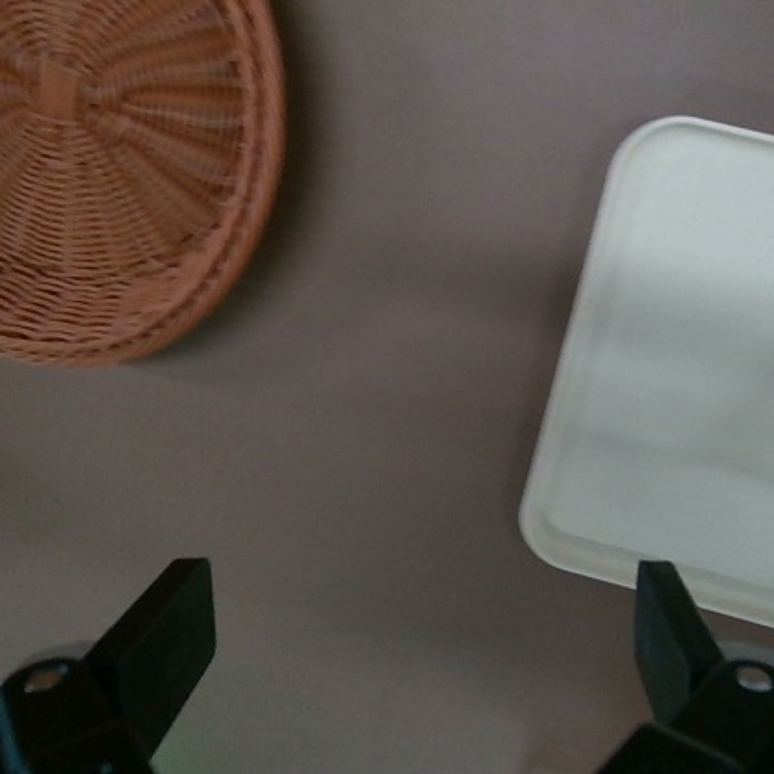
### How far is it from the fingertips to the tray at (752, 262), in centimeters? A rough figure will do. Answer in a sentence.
Right now, the tray at (752, 262) is 27 cm from the gripper tips.

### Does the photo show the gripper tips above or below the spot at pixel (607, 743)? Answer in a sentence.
The gripper tips appear above the spot at pixel (607, 743) in the photo.

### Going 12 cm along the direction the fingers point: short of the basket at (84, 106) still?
Yes.

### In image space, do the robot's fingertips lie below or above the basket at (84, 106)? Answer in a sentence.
In the image, the robot's fingertips are below the basket at (84, 106).

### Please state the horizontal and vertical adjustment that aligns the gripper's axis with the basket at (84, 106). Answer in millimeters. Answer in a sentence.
Aligning the claw with the basket at (84, 106) in the end effector's frame takes 209 mm left and 140 mm up.

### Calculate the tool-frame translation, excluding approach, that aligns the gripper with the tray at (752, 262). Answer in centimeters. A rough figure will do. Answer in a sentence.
Aligning the claw with the tray at (752, 262) in the gripper's own frame takes 15 cm right and 6 cm up.

